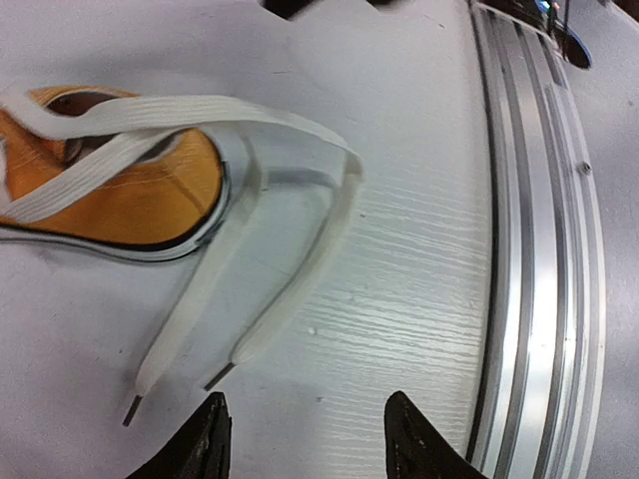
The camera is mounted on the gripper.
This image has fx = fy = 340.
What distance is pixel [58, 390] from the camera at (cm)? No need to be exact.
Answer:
13 cm, roughly.
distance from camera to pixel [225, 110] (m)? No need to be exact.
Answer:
About 0.10 m from the camera.
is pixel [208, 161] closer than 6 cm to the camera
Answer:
No
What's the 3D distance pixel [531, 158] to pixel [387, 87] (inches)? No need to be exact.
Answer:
It comes to 4 in.
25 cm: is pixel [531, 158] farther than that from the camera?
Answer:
No
